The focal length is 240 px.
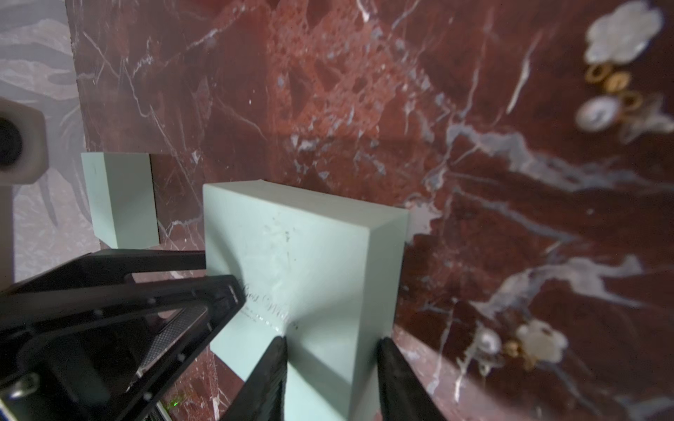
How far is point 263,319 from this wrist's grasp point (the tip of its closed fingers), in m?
0.03

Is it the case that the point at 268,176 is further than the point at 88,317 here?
Yes

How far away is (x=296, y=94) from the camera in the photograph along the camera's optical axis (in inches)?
4.81

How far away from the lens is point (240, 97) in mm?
147

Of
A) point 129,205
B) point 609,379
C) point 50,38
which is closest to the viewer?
point 609,379

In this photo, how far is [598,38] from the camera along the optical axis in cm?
6.0

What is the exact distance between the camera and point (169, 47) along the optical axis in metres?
0.19

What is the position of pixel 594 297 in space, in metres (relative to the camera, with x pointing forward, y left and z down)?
(0.068, -0.077, 0.023)

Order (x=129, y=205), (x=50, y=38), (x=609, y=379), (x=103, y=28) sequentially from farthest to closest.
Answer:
1. (x=50, y=38)
2. (x=103, y=28)
3. (x=129, y=205)
4. (x=609, y=379)

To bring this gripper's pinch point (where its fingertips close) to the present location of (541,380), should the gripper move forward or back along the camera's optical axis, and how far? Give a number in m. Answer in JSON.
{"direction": "back", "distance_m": 0.017}

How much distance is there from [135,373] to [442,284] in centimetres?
16.8

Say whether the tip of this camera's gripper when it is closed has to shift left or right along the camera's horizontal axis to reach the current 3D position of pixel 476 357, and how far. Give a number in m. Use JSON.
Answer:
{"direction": "right", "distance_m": 0.055}

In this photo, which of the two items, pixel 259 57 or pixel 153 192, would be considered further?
pixel 153 192

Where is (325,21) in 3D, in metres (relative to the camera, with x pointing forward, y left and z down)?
(0.106, 0.002, -0.080)

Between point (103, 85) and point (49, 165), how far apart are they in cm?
26.4

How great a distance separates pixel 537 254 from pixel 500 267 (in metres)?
0.01

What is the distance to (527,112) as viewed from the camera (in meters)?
0.07

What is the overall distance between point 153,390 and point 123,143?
299 millimetres

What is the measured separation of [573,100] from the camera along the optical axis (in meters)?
0.07

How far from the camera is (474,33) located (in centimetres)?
7.6

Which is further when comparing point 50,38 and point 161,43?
point 50,38

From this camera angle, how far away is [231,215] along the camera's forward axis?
0.11m

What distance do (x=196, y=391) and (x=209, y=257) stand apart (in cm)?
22.5

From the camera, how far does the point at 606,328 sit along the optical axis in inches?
2.67

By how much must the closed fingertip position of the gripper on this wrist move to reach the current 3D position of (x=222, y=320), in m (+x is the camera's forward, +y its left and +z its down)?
(0.010, 0.048, -0.006)

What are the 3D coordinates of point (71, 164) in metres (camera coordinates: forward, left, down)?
(0.447, 0.488, -0.083)

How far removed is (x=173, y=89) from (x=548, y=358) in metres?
0.27
